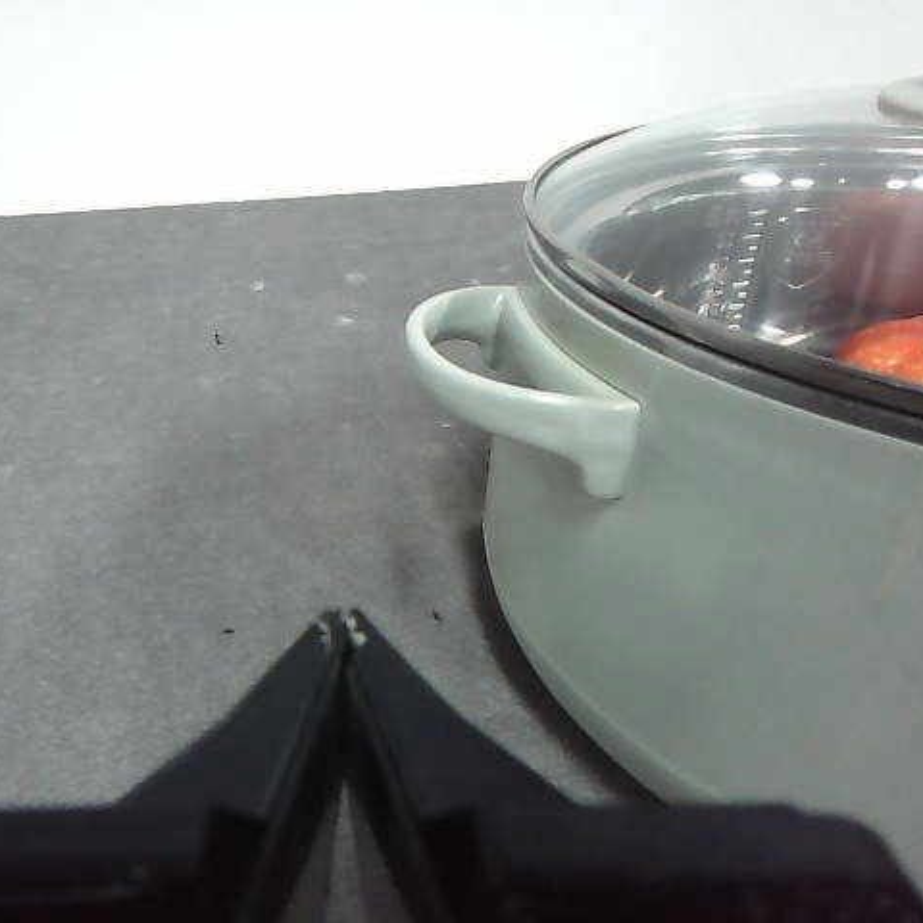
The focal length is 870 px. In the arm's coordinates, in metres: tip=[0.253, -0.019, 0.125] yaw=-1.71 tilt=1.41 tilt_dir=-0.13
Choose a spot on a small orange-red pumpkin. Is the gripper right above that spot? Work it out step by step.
Small orange-red pumpkin: pixel (902, 350)
Where the gripper would land: below the picture
Gap right in the picture ≈ 0.168 m
Gap up in the picture ≈ 0.145 m
Picture right, in the arm's axes = (cos(yaw), sin(yaw)) = (cos(-1.71), sin(-1.71)) = (-0.139, -0.990)
Picture up, in the arm's axes = (-sin(yaw), cos(yaw)) = (0.990, -0.139)
Move = gap right * picture right + gap up * picture up = 0.168 * (-0.139, -0.990) + 0.145 * (0.990, -0.139) = (0.120, -0.186) m
New position = tip + move = (0.253, -0.019) + (0.120, -0.186) = (0.373, -0.205) m
Length of the move = sqrt(0.120^2 + (-0.186)^2) = 0.221 m
Lined up (within 0.02 m)? 0.221 >= 0.02, so no
